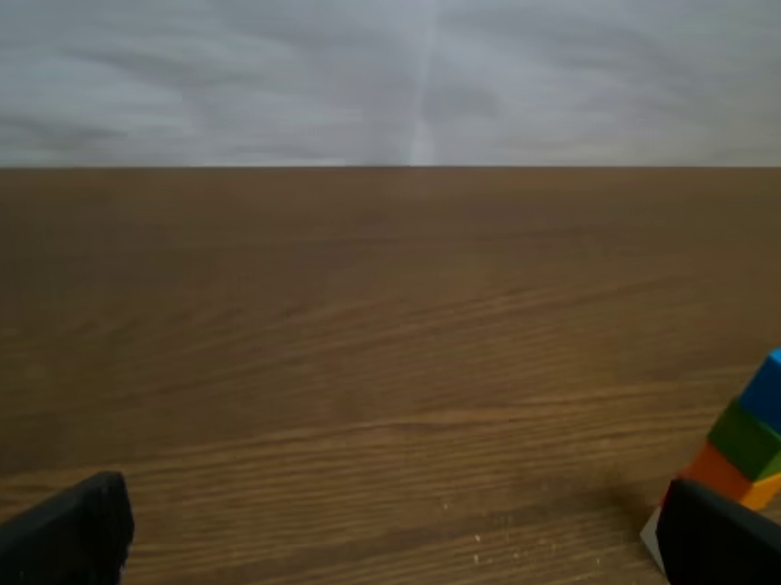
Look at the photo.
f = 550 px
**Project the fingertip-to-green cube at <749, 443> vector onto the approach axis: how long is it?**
The green cube at <749, 443> is 12.3 cm ahead.

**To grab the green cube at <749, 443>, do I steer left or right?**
Right, judging by the image.

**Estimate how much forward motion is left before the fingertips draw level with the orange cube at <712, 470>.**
13.3 cm in the pointing direction.

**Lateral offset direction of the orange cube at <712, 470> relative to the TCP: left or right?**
I'm going with right.

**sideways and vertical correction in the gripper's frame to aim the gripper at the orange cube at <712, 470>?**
It's 14.2 cm to the right and 10.7 cm down in the gripper's frame.

